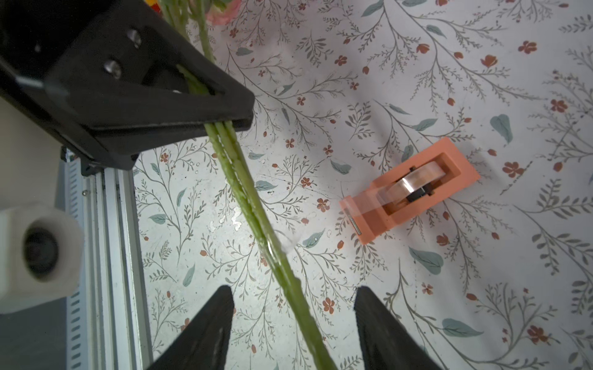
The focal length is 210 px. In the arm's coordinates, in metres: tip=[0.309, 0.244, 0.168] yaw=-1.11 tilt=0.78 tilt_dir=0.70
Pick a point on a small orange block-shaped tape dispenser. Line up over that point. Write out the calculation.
Small orange block-shaped tape dispenser: at (437, 172)
Where the gripper would land: (296, 298)
Gap right in the picture ~ 0.101 m
Gap up in the picture ~ 0.077 m
Picture right, in the arm's axes = (cos(yaw), sin(yaw)) = (cos(-1.11), sin(-1.11)) = (0.445, -0.896)
Picture up, in the arm's axes = (-sin(yaw), cos(yaw)) = (0.896, 0.445)
Move = gap right * picture right + gap up * picture up = 0.101 * (0.445, -0.896) + 0.077 * (0.896, 0.445) = (0.114, -0.056) m
Goal = tip + move = (0.309, 0.244) + (0.114, -0.056) = (0.423, 0.188) m
Length of the move = sqrt(0.114**2 + (-0.056)**2) = 0.127 m
Already lined up (within 0.02 m)? 0.127 >= 0.02, so no
